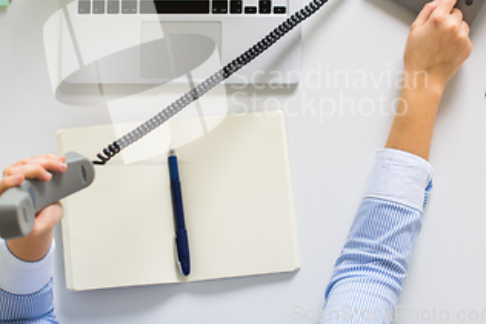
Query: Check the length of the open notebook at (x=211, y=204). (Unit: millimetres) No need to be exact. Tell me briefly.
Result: Maybe 297 mm.
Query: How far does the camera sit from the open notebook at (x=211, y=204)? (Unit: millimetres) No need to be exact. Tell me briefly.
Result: Approximately 898 mm.
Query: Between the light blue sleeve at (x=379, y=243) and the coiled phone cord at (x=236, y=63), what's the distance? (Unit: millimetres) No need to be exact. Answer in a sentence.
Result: The distance is about 285 mm.
